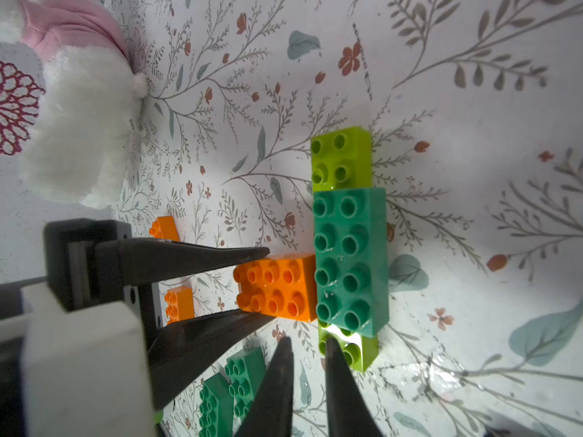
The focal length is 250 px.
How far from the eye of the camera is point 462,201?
11.2 cm

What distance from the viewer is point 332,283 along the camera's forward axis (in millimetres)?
120

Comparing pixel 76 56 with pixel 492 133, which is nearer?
pixel 492 133

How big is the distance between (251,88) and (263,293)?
16.2cm

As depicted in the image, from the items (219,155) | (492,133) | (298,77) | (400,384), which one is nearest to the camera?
(492,133)

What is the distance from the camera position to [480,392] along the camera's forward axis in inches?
4.45

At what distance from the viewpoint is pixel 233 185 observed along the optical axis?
9.61 inches

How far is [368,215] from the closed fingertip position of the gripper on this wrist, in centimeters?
5.9

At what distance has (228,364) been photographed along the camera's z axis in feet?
0.76

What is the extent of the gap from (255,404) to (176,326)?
0.12 meters

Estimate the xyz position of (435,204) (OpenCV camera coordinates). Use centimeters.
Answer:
(7.4, -0.7, 12.1)

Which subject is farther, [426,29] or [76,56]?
[76,56]

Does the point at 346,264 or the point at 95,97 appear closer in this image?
the point at 346,264

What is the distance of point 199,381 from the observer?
33.3cm

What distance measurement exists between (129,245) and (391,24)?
171 mm

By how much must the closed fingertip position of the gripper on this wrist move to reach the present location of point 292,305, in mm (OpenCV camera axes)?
(-6, -4, 41)

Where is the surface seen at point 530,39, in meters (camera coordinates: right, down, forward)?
(0.097, -0.068, 0.091)

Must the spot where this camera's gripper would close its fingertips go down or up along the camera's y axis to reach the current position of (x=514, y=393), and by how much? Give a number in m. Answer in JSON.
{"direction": "down", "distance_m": 0.025}

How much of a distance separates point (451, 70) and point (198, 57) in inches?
10.25

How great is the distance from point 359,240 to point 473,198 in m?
0.06

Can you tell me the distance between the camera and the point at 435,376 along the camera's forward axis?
12.7cm

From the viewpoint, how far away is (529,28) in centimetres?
9.1

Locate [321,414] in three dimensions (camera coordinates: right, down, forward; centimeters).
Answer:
(2.3, 13.9, 18.7)

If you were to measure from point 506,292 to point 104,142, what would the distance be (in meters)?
0.46

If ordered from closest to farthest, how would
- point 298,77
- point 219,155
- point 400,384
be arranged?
point 400,384
point 298,77
point 219,155

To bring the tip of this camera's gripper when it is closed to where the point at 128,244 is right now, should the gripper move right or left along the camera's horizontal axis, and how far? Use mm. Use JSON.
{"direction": "left", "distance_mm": 83}

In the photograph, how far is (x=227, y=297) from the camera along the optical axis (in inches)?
10.59
